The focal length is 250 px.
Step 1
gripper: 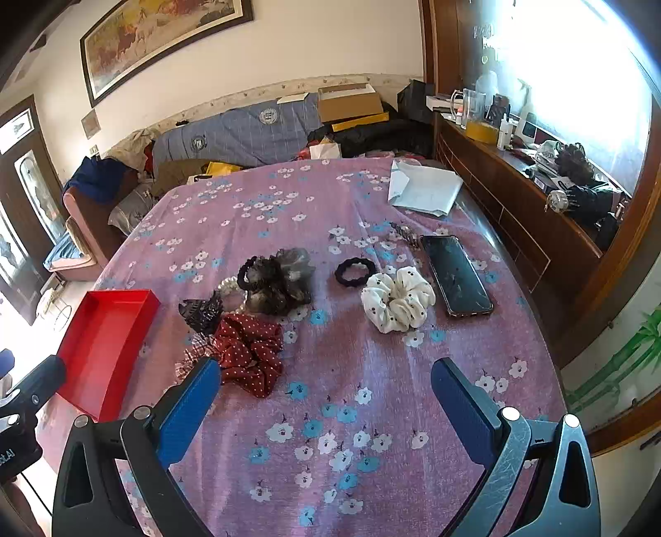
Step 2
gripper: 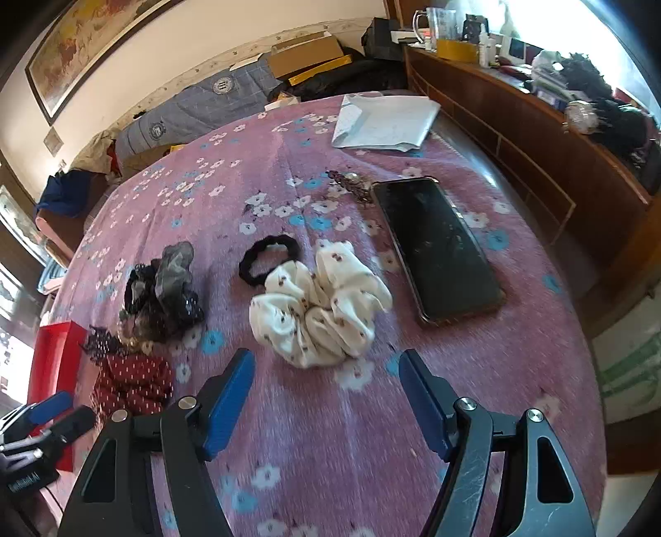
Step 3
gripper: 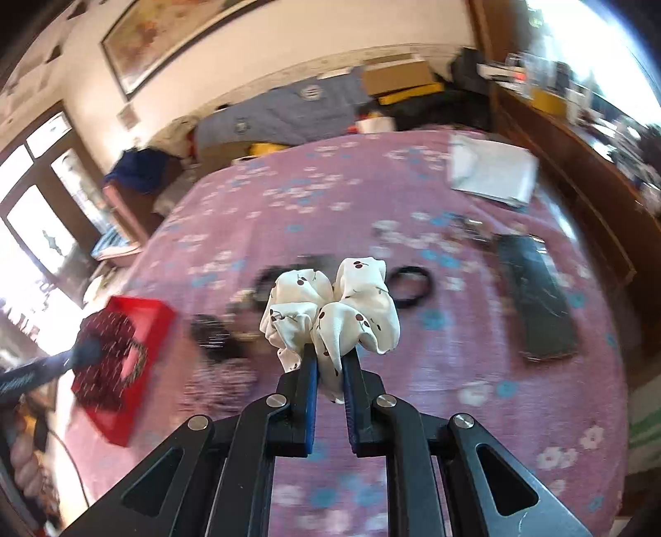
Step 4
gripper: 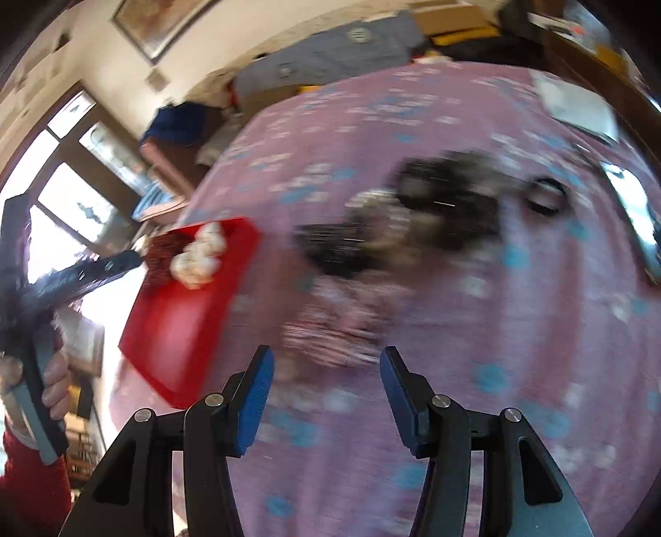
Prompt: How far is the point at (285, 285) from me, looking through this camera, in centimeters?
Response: 25.7

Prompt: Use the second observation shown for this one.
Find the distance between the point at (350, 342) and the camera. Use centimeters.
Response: 15.7

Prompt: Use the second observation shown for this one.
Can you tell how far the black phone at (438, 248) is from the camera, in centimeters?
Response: 19.6

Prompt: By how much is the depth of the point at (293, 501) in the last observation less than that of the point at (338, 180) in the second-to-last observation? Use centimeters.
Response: 29.3

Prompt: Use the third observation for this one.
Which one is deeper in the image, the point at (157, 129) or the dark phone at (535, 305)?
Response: point at (157, 129)

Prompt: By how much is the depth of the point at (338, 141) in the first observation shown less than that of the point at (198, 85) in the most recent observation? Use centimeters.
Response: 21.5

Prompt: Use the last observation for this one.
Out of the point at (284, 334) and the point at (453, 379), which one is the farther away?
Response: point at (284, 334)

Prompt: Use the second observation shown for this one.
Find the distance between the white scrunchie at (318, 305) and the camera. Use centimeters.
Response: 17.7

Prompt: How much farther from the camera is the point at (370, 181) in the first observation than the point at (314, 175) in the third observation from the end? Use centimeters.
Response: 26.8

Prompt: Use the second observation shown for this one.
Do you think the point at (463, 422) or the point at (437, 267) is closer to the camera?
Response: point at (463, 422)

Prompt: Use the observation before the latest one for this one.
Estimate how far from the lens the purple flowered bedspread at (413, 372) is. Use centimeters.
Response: 20.9

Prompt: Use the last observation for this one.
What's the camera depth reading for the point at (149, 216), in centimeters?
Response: 227.5

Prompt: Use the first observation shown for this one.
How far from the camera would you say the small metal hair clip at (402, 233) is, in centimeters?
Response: 41.3

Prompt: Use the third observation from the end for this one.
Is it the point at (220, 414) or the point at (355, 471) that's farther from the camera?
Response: point at (355, 471)

